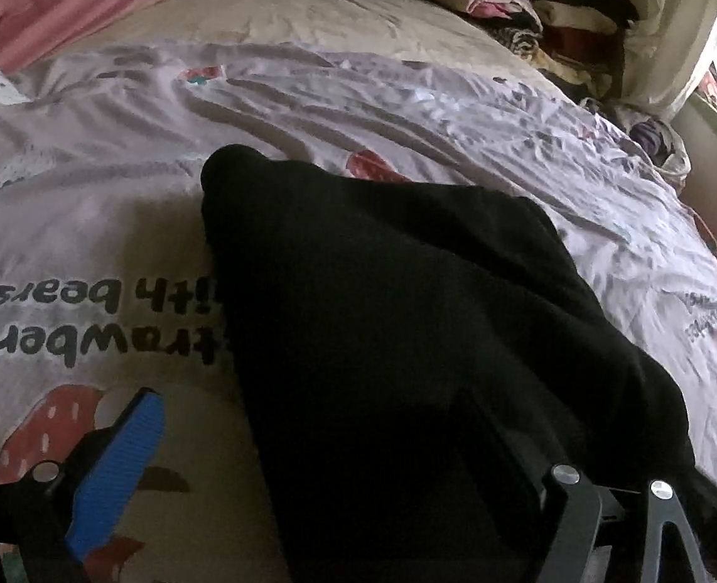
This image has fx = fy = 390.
Q1. distance from point (51, 264) to the printed bedspread @ (54, 243)?
A1. 17 millimeters

Q2. How much greater is the camera distance to the printed bedspread @ (54, 243) than to point (234, 435)?
A2. 30 millimeters

Q3. Need to know how much deeper point (400, 125) is than point (294, 223).
A3. 197 millimeters

Q4. Would the black garment @ (387, 332) be more than 87 millimeters from the camera in this shot? True or false?
A4. True

Q5. camera to point (51, 264) distance pls
A5. 174 millimeters

Q6. Tell me the distance between the camera and point (196, 98).
A6. 332 millimeters

Q7. Find the distance between point (396, 242) and the camera.
A7. 172 millimeters

Q8. how far away is point (524, 262) from the camera in this shot
A8. 184 millimeters

